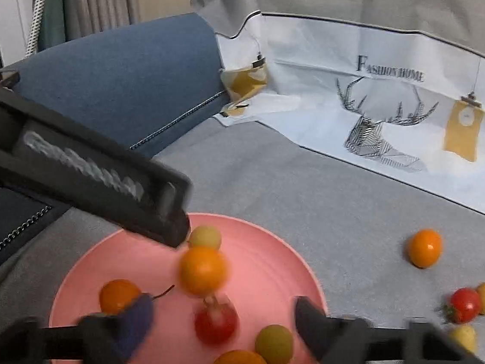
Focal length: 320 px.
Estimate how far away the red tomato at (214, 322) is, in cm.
21.8
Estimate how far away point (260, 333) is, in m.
0.21
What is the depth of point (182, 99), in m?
0.43
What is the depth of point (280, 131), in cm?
44.2
